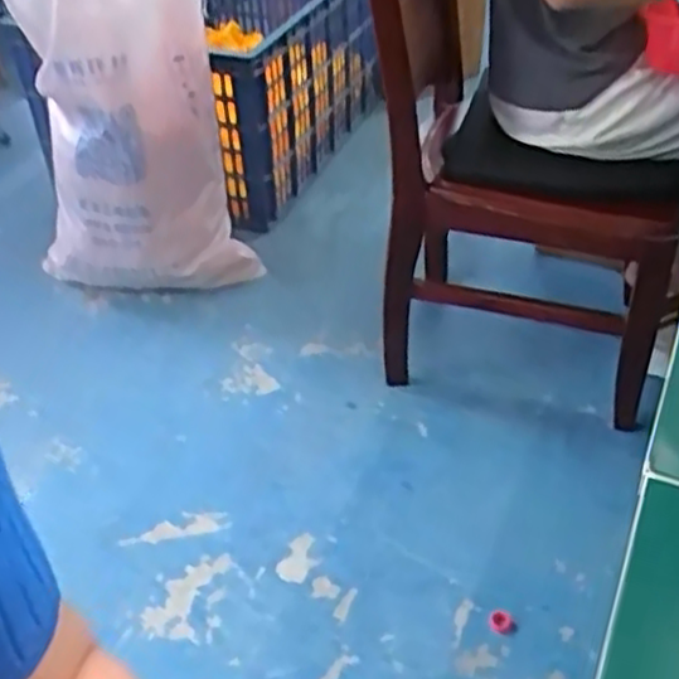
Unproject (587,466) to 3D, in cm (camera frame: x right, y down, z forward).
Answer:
(43.9, 22.5, 148.8)

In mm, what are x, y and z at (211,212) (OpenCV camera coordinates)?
(-278, -276, 1866)

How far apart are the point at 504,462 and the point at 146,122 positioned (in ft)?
2.932

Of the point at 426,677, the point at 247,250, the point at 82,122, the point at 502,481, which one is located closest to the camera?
the point at 426,677

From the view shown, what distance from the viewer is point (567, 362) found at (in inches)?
58.78

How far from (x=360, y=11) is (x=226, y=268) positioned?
0.852 m

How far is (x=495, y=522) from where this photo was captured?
4.449ft

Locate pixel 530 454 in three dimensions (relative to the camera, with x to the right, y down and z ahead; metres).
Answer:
(0.342, 0.205, 1.507)

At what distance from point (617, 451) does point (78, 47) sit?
1188 millimetres

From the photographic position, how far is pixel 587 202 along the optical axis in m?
1.283

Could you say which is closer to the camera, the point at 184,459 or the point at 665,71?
the point at 665,71

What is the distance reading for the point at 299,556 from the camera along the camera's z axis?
4.382ft

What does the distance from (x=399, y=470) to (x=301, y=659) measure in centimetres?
37.0

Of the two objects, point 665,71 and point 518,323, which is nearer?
point 665,71

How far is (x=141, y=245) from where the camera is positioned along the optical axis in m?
1.713

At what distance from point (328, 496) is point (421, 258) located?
0.455m

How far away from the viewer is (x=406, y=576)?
1.298 meters

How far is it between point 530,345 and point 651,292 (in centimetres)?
25.7

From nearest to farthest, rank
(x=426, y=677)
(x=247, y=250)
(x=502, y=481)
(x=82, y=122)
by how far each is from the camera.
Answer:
(x=426, y=677) < (x=502, y=481) < (x=82, y=122) < (x=247, y=250)

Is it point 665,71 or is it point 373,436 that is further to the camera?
point 373,436

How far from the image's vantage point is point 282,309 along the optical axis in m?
1.869

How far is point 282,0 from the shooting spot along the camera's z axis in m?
2.516

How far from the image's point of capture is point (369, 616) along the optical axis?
1251 mm
